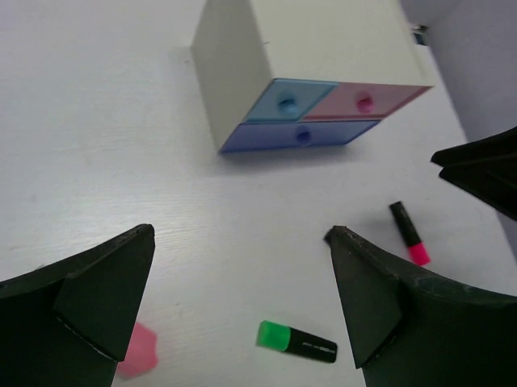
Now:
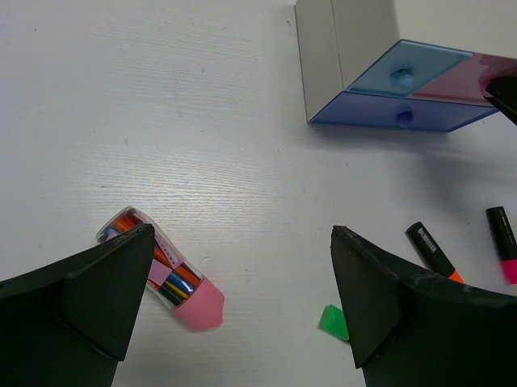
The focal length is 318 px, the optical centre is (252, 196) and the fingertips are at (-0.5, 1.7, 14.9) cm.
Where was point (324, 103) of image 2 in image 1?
[228, 134]
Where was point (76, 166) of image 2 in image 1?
out of view
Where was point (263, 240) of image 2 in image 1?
[191, 271]
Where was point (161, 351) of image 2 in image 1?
out of view
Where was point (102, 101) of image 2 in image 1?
[0, 160]
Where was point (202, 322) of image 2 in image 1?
[136, 366]
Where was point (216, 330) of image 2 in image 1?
[154, 370]
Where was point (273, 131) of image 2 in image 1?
[185, 165]
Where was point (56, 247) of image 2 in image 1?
out of view
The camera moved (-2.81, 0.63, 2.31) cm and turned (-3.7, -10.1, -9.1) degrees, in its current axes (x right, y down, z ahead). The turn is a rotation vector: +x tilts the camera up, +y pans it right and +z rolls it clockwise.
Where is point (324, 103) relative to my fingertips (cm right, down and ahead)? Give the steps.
Same point in image 1: (228, 134)
Lens distortion: small
With the camera's turn undone = (228, 134) rotated by (3.7, 10.1, 9.1) degrees = (296, 113)
Parallax in x = 296 - 324 = -28 px
Pixels from centre = 296 - 252 = 44 px
Depth = (focal length * move right - pixels from centre * move ahead) / parallax = (318 * (-2.81) - 44 * 2.31) / (-28) = (-893.58 - 101.64) / (-28) = -995.22 / (-28) = 35.5 cm
Right of the camera = (x - centre x) * depth / focal length = (324 - 252) * 35.5 / 318 = 8.0 cm
Down from the camera = (y - centre y) * depth / focal length = (103 - 196) * 35.5 / 318 = -10.4 cm
From the fingertips = (right, down, depth) - fingertips = (8.0, -10.4, 35.5) - (-0.5, 1.7, 14.9) = (8.5, -12.1, 20.6) cm
Between the fingers? no
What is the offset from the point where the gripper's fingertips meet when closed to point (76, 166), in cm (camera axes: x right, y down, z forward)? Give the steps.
Same point in image 1: out of view, so can't triangulate
Depth ~ 30.5 cm
Right of the camera ~ -17.1 cm
Down from the camera ~ -2.9 cm
From the fingertips = (right, down, depth) - fingertips = (-17.1, -2.9, 30.5) - (-0.5, 1.7, 14.9) = (-16.6, -4.6, 15.6) cm
Between the fingers? no
